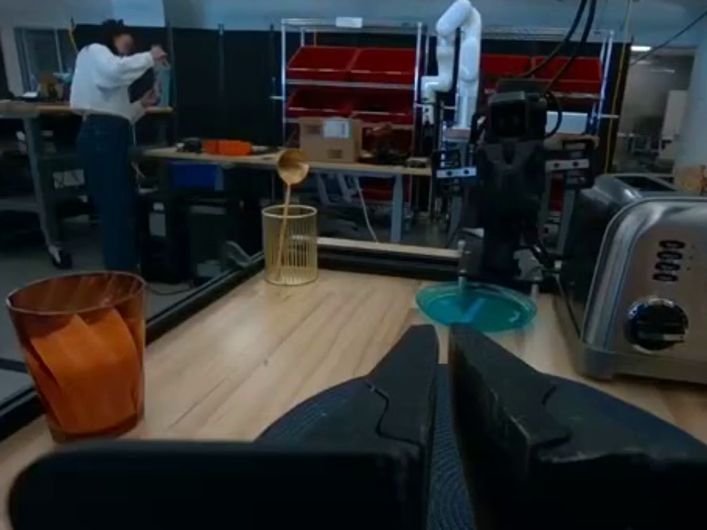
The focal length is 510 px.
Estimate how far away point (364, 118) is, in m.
4.129
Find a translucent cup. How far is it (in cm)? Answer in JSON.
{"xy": [80, 352], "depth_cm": 35.2}
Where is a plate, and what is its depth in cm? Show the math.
Position in the image: (477, 303)
Endpoints: (415, 296), (535, 315)
Size in the image = sqrt((535 - 415)**2 + (315 - 296)**2) = 121 px
Real size ~ 15.9 cm
Distance = focal length * real size / size in the image = 510 * 15.9 / 121 = 67.0 cm
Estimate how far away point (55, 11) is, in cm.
456.9
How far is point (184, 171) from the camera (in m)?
3.316
